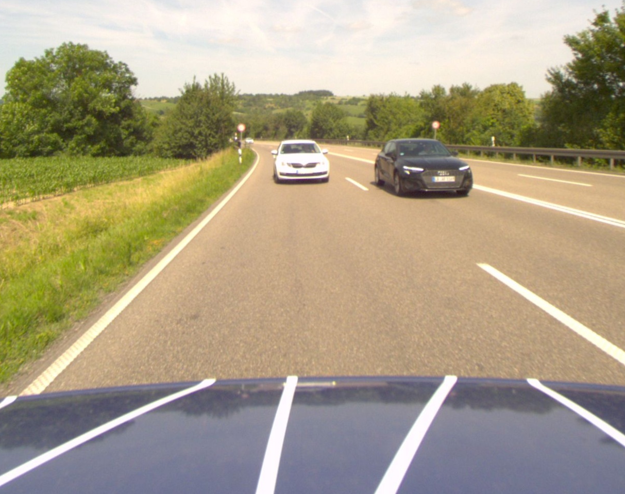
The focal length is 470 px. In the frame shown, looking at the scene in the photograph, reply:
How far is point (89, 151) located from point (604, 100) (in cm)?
4107

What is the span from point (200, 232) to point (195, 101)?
42642mm

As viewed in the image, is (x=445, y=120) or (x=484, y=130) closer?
(x=484, y=130)

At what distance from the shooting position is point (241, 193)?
1419 centimetres

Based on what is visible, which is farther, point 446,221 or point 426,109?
point 426,109

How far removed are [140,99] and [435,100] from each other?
31624 mm

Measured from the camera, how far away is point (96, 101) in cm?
4176

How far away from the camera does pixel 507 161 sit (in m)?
26.4

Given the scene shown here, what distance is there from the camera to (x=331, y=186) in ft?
49.7

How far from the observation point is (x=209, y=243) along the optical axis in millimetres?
7633

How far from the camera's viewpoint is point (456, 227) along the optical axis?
28.3ft

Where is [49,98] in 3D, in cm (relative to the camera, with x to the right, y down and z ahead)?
(-2436, -1348, 4044)

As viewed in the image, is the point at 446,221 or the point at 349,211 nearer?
the point at 446,221

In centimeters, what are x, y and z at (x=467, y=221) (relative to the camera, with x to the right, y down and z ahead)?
(287, -52, 902)

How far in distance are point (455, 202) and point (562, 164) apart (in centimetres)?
1635

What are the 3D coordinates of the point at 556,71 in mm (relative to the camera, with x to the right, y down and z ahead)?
(12842, -9190, 23934)

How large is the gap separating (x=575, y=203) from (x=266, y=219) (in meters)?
7.08

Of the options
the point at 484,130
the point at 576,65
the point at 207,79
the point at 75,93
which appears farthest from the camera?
the point at 207,79

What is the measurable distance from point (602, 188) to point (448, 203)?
584cm

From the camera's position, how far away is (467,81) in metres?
42.4

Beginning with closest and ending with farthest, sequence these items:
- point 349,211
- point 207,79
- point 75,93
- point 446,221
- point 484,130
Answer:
point 446,221
point 349,211
point 484,130
point 75,93
point 207,79

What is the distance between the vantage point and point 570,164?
23.8m

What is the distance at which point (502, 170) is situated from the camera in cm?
2063
